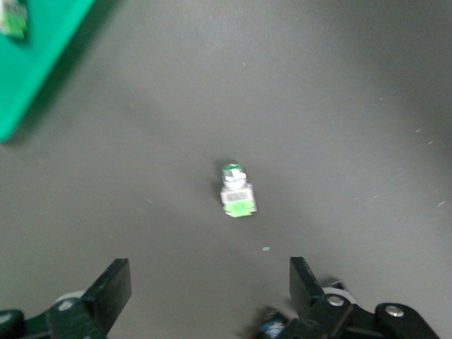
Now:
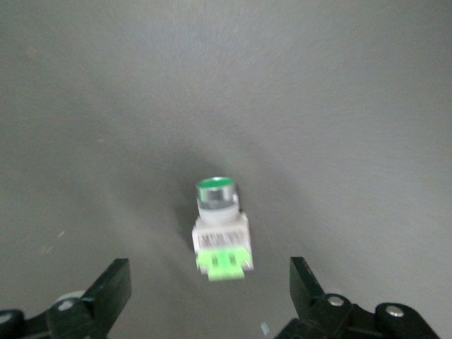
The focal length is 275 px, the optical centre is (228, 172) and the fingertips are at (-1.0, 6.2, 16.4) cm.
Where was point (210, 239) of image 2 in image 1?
[231, 197]
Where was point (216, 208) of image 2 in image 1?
[233, 181]
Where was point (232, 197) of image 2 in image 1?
[242, 175]
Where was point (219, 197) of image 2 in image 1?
[235, 175]
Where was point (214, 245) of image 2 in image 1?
[233, 200]
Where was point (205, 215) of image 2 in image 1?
[227, 184]
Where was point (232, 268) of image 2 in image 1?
[244, 211]
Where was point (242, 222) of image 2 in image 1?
[248, 187]
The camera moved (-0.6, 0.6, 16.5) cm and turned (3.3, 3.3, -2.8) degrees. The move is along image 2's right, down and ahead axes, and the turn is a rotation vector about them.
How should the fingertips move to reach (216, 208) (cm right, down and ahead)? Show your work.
Same point in image 1: (233, 181)
Lens distortion: small, but there's too little parallax to triangulate reliably
Depth by eye ≈ 17.5 cm
Right of the camera = (x - centre x) * depth / focal length = (216 - 228) * 17.5 / 275 = -0.8 cm
Down from the camera = (y - centre y) * depth / focal length = (208 - 172) * 17.5 / 275 = 2.3 cm
Offset = (right, down, depth) - fingertips = (-0.8, 2.3, 17.5) - (-1.0, 6.2, 16.4) = (0.2, -3.9, 1.1) cm
Would the fingertips close on that exact spot? no
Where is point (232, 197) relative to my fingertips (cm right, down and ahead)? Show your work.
Same point in image 1: (242, 175)
Lens distortion: small
With the camera's turn undone = (242, 175) rotated by (-3.3, -3.3, 2.8) degrees = (226, 191)
Parallax in x = 226 - 232 = -6 px, too small to triangulate
Depth by eye ≈ 17.9 cm
Right of the camera = (x - centre x) * depth / focal length = (232 - 228) * 17.9 / 275 = 0.3 cm
Down from the camera = (y - centre y) * depth / focal length = (197 - 172) * 17.9 / 275 = 1.6 cm
Offset = (right, down, depth) - fingertips = (0.3, 1.6, 17.9) - (-1.0, 6.2, 16.4) = (1.3, -4.6, 1.5) cm
Would the fingertips close on that exact spot? no
